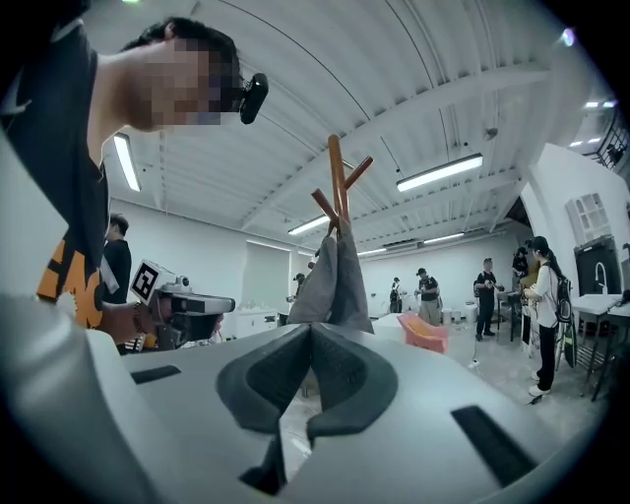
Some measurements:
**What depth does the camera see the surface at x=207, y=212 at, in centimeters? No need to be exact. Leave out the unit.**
292

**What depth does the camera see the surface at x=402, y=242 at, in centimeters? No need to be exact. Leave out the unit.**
455

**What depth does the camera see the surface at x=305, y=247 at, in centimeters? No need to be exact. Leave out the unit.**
478

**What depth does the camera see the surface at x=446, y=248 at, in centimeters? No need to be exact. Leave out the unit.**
376

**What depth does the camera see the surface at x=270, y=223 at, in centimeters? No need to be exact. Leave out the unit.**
363

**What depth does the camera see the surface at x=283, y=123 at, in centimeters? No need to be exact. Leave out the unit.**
129

